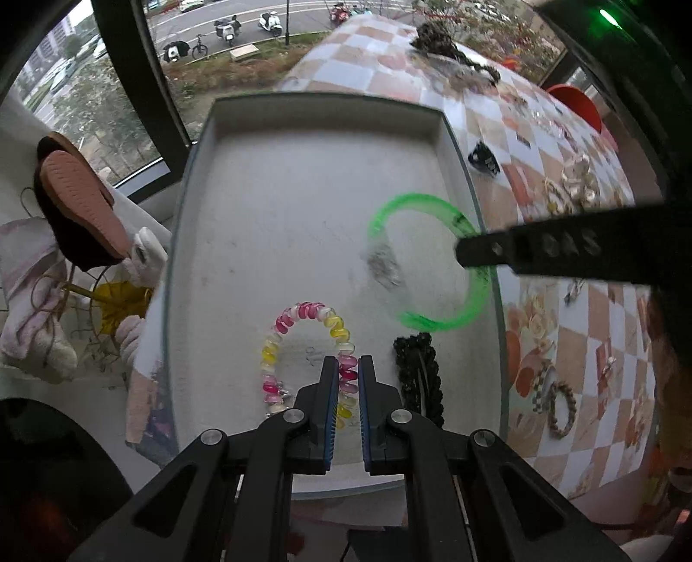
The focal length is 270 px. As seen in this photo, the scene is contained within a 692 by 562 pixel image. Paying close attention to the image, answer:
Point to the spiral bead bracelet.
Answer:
[303, 311]

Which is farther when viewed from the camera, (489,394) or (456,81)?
(456,81)

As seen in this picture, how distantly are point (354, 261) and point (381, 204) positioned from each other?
54 millimetres

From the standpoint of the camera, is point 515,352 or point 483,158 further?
point 483,158

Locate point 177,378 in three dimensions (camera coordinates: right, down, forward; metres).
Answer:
(-0.103, 0.050, 0.131)

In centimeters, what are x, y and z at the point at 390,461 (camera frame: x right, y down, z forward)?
(1.1, 4.6, 6.3)

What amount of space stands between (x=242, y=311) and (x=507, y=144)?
1.158ft

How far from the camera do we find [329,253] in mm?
181

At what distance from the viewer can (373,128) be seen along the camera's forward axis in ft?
0.707

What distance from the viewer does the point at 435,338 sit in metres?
0.180

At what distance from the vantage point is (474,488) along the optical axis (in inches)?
2.00

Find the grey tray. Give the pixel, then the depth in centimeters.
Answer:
[303, 100], 18.2 centimeters

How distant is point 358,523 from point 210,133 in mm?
326

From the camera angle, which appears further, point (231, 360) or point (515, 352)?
point (515, 352)

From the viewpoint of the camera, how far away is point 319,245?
0.181 metres

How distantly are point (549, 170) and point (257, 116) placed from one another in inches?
14.37

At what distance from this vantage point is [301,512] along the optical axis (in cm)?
14.2

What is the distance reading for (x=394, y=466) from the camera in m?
0.064

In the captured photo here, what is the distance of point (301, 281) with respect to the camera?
17.4cm
